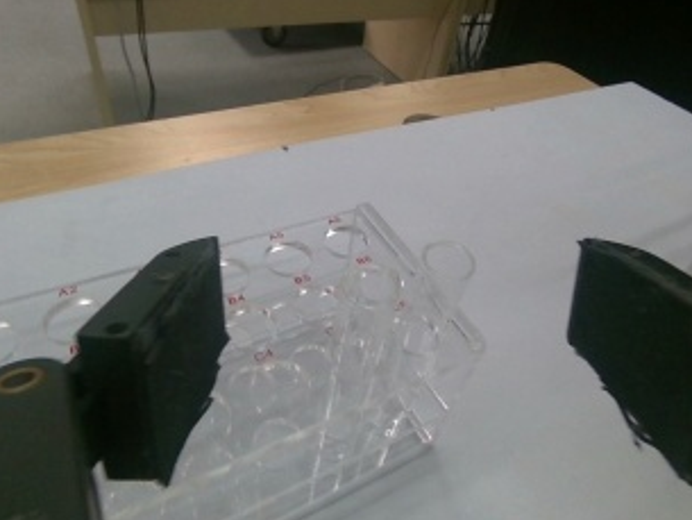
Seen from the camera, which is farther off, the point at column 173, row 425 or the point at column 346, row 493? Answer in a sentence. The point at column 346, row 493 is farther.
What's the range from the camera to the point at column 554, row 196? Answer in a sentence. I'd estimate 35.2 centimetres.
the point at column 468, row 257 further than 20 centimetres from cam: no
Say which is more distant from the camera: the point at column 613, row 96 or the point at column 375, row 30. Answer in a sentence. The point at column 375, row 30 is deeper.
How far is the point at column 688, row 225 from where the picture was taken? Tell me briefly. Approximately 34.4 centimetres.
